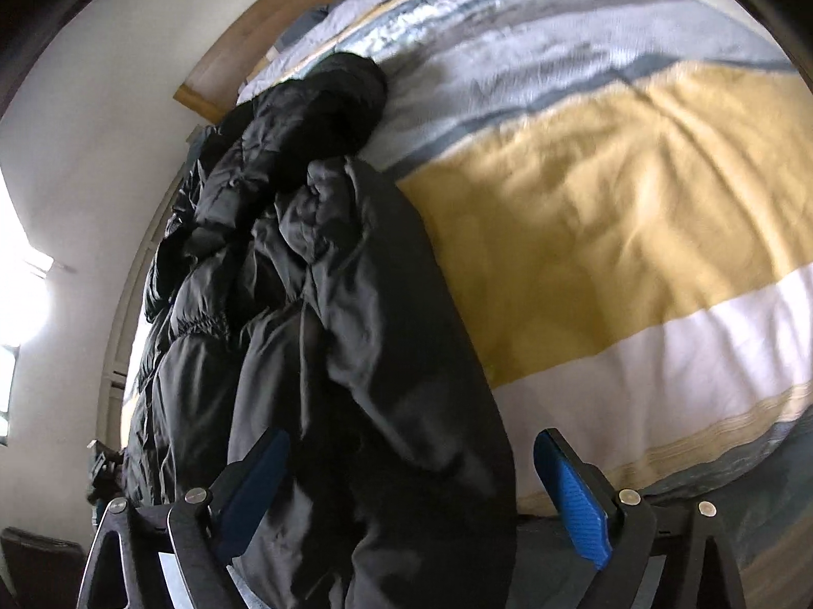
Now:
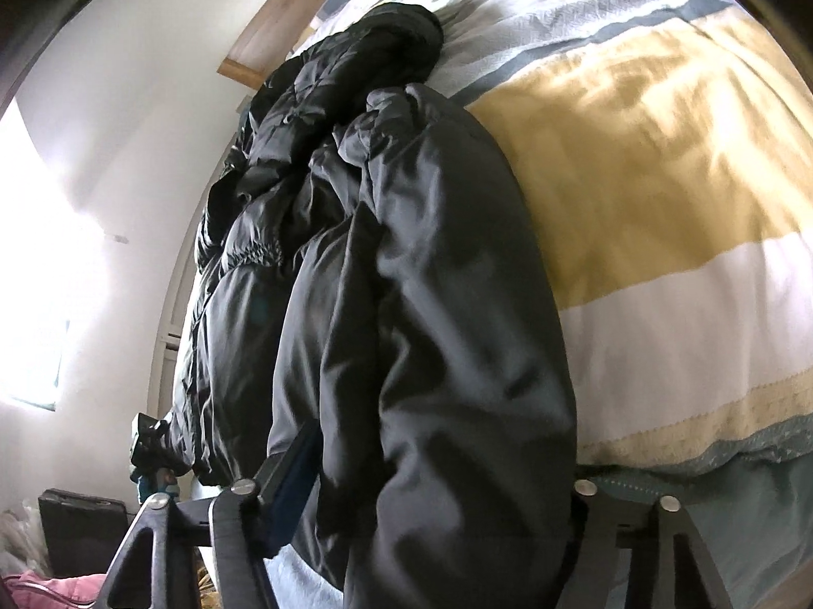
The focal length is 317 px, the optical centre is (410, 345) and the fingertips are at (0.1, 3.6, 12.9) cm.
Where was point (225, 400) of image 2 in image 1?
[184, 462]
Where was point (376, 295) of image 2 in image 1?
[329, 395]
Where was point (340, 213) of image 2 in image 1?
[283, 294]
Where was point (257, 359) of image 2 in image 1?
[212, 426]
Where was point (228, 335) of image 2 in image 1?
[183, 402]
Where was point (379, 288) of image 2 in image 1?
[332, 389]
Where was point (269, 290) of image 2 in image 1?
[220, 364]
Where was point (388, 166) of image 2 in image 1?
[331, 279]
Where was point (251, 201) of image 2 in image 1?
[198, 264]
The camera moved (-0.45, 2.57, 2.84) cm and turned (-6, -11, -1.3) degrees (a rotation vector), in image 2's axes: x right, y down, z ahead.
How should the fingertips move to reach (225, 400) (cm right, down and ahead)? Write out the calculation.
In image 1: (184, 462)
Lens distortion: too large to triangulate
Depth by eye ≈ 18.7 cm
Right of the camera ≈ -12.6 cm
Down from the camera ≈ 3.8 cm
Offset = (right, down, depth) - fingertips = (-12.6, 3.8, 18.7) - (0.1, 3.6, 12.9) = (-12.7, 0.2, 5.8) cm
Would the fingertips close on that exact spot? no
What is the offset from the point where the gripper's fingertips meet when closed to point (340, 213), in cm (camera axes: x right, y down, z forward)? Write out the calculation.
In image 1: (283, 294)
Lens distortion: too large to triangulate
Depth by eye ≈ 19.3 cm
Right of the camera ≈ -4.6 cm
Down from the camera ≈ -8.7 cm
Offset = (right, down, depth) - fingertips = (-4.6, -8.7, 19.3) - (0.1, 3.6, 12.9) = (-4.7, -12.3, 6.4) cm
Would the fingertips close on that exact spot? no
